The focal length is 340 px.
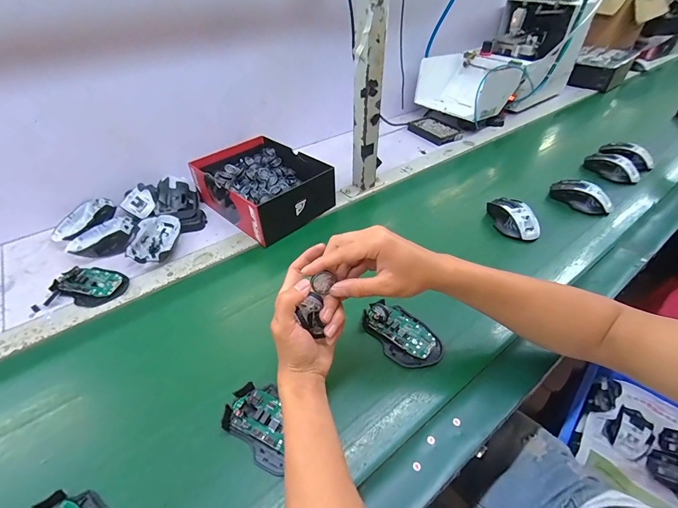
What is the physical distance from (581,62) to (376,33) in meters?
1.090

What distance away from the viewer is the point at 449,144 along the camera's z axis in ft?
2.945

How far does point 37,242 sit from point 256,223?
1.367ft

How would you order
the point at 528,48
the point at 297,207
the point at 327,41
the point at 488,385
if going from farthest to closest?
the point at 528,48
the point at 327,41
the point at 297,207
the point at 488,385

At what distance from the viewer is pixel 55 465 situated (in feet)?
1.151

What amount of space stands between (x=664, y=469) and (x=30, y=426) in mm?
1034

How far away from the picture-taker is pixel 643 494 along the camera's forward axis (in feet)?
2.100

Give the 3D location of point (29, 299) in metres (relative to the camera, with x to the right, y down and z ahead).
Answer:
(-0.483, 0.071, 0.524)

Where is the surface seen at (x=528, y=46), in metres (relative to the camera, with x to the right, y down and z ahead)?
(0.552, -0.604, 0.976)

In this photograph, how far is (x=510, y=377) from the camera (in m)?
0.433

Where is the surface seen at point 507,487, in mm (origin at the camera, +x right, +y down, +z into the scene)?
(239, 332, 476)

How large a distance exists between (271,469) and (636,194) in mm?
881

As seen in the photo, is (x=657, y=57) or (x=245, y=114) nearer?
(x=245, y=114)

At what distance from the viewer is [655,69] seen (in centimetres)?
149.3

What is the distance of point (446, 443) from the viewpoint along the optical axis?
366 mm

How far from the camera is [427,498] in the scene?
13.12 inches

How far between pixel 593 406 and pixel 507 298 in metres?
0.650

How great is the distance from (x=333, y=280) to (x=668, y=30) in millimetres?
2084

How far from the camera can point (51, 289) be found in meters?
0.525

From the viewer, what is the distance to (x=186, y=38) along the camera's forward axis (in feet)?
2.215

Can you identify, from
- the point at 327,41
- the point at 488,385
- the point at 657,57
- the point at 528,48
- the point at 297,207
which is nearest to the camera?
the point at 488,385

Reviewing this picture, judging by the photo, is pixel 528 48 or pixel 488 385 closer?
pixel 488 385
